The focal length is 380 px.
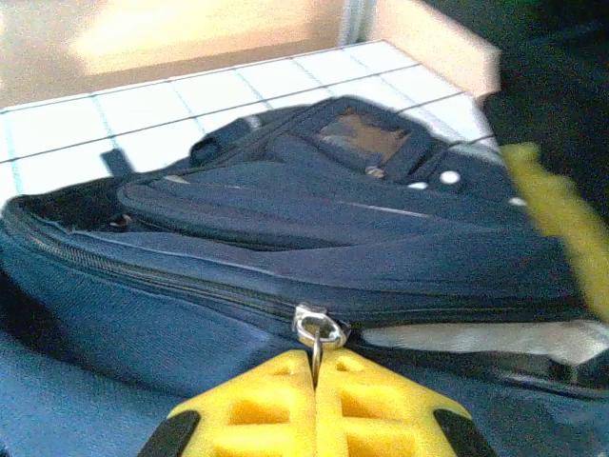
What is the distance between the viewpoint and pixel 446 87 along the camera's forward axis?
592mm

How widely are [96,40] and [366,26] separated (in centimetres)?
46.6

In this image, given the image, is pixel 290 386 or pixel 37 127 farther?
pixel 37 127

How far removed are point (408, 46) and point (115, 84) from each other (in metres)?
0.485

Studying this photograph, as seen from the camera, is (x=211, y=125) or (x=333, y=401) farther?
(x=211, y=125)

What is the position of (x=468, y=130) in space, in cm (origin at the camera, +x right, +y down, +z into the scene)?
(22.6, -13.9, 51.3)

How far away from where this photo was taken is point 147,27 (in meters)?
0.543

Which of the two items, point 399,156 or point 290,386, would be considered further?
point 399,156

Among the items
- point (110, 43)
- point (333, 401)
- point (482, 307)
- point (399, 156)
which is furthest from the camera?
point (110, 43)

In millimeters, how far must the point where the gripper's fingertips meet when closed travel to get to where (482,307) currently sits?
48

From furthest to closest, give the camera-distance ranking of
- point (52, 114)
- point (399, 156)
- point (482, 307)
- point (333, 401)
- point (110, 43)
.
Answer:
1. point (110, 43)
2. point (52, 114)
3. point (399, 156)
4. point (482, 307)
5. point (333, 401)

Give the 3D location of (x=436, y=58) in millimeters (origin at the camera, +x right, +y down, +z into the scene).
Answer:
(215, -283, 608)

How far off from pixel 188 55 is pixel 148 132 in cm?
22.1

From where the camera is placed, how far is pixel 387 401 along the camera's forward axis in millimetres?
70

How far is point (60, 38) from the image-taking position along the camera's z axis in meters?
0.499

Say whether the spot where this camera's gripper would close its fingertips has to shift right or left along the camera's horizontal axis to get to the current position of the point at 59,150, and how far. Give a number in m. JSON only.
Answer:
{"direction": "left", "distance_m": 0.275}

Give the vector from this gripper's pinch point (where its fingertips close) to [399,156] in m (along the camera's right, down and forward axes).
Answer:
(0.095, -0.112, 0.293)

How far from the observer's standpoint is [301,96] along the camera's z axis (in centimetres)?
53.4

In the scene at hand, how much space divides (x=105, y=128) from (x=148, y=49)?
7.47 inches

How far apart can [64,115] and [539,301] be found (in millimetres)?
531

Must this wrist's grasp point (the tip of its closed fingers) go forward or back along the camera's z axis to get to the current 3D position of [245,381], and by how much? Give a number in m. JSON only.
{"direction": "back", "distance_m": 0.019}

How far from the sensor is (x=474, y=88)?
0.569 meters

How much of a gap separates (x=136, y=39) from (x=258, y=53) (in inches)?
7.54

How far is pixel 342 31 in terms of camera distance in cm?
71.7

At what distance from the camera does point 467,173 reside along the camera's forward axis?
14.67 inches

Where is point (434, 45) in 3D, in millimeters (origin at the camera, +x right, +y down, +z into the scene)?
(211, -303, 603)

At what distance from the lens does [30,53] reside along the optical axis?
0.494m
